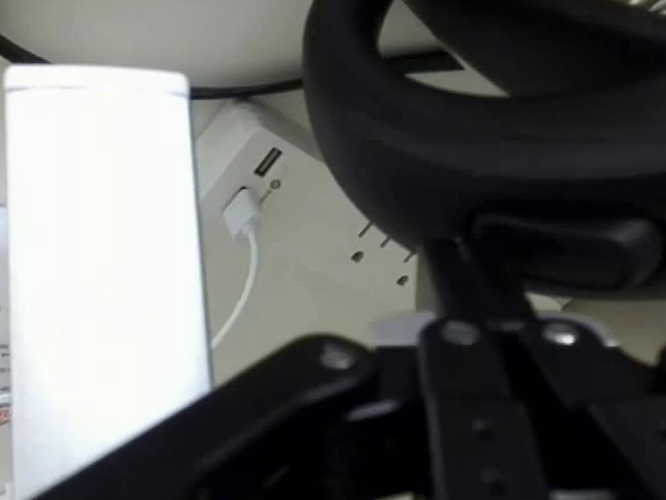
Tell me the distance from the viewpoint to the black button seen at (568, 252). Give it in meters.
Approximately 0.164 m.
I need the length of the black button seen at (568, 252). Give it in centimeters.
Approximately 3.2 cm.
